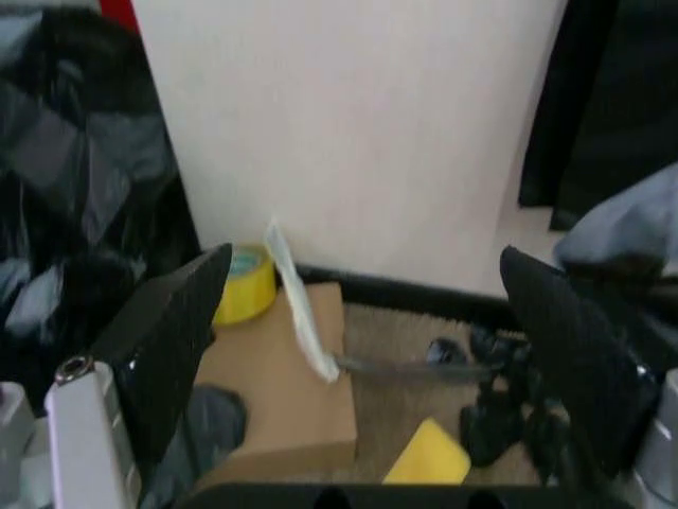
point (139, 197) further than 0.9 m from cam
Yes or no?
No
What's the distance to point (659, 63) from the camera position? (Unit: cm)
28.1
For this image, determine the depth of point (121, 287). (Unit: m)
0.397
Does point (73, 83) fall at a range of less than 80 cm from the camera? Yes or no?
Yes
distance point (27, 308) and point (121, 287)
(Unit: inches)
3.6
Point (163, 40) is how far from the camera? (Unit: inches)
15.5
